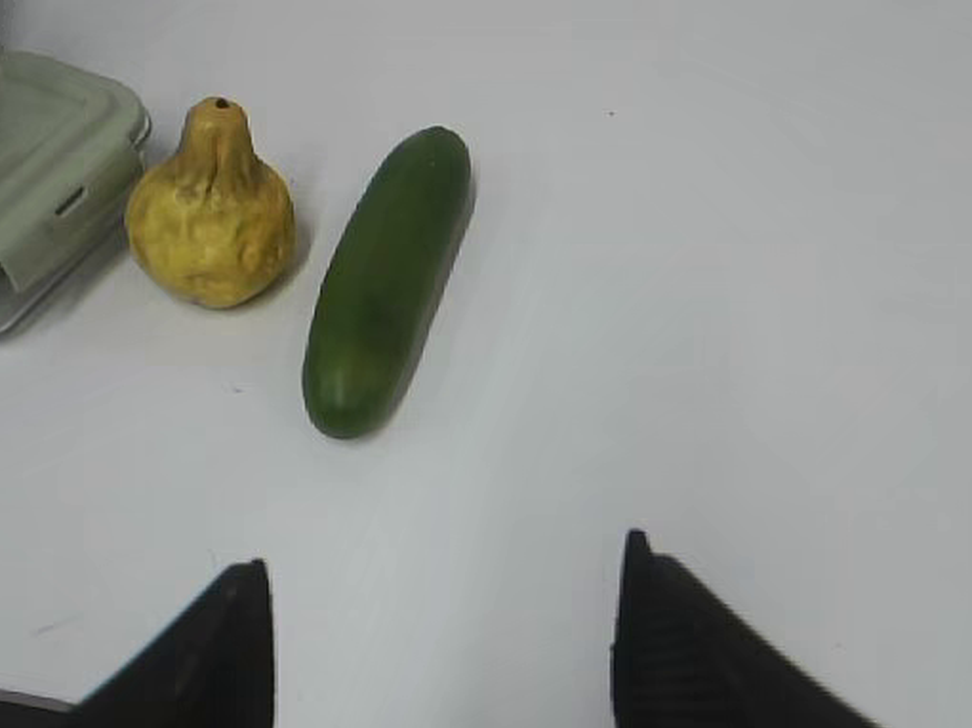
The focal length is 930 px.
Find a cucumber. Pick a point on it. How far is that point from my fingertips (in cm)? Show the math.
Where the fingertips would meet: at (445, 619), depth ≈ 12.1 cm
Cucumber: at (393, 258), depth ≈ 40.6 cm
Forward = object depth - fingertip depth = 40.6 - 12.1 = 28.5 cm
Right of the fingertips ≈ -2.5 cm
Down from the fingertips ≈ -9.7 cm
Distance = sqrt(forward^2 + right^2 + down^2) = sqrt(28.5^2 + (-2.5)^2 + (-9.7)^2) = 30.2 cm
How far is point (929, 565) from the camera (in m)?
0.358
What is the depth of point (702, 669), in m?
0.090
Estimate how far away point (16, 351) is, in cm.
42.8
